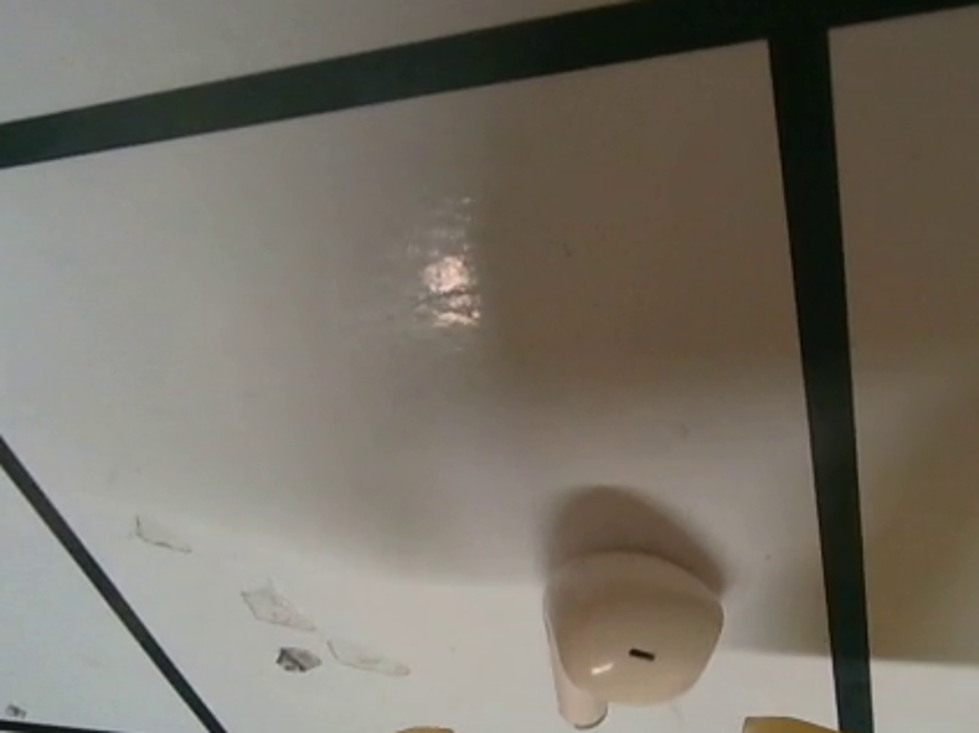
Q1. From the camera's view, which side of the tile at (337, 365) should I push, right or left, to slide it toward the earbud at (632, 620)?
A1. left

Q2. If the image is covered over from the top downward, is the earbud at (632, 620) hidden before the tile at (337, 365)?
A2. no

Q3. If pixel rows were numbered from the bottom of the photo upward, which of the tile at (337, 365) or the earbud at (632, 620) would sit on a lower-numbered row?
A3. the earbud

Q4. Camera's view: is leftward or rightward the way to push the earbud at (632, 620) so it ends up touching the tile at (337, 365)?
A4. leftward

